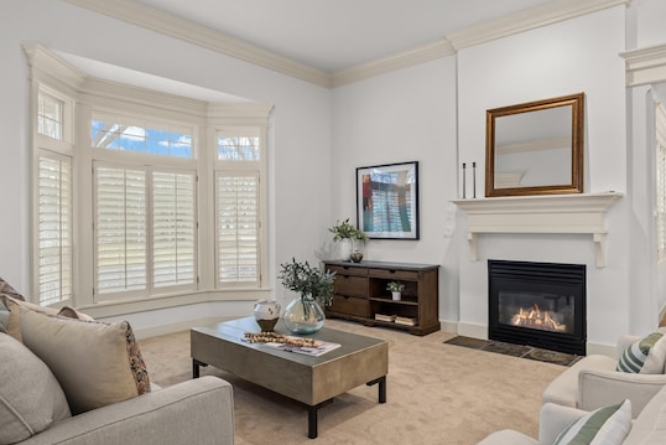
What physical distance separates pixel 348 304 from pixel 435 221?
4.64 ft

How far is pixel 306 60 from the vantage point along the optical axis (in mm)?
5668

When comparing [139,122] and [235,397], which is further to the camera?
[139,122]

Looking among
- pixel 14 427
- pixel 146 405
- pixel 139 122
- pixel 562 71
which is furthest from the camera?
pixel 139 122

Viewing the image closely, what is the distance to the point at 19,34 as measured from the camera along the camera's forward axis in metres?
3.68

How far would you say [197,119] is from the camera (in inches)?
215

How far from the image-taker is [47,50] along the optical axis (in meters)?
3.82

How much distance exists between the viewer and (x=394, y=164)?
5.51 metres

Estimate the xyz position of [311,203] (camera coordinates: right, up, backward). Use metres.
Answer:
(-0.27, 0.24, -5.99)

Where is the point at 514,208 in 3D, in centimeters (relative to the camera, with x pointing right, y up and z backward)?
(174, 13, -437)

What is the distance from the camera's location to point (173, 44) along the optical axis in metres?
4.67

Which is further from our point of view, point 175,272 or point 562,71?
point 175,272

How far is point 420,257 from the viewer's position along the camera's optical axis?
210 inches

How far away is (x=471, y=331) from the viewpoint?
4.77 meters

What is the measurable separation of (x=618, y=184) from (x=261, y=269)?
384 cm

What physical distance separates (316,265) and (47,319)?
4.42m

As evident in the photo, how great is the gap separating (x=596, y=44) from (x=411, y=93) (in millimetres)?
1965

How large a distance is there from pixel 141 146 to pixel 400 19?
2.99 m

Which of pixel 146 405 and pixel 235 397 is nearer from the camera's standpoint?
pixel 146 405

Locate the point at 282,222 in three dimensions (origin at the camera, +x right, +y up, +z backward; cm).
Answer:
(-60, 0, -566)

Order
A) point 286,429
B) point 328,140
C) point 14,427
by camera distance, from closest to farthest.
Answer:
point 14,427 < point 286,429 < point 328,140

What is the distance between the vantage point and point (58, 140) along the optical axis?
14.0ft

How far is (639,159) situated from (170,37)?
14.8 ft
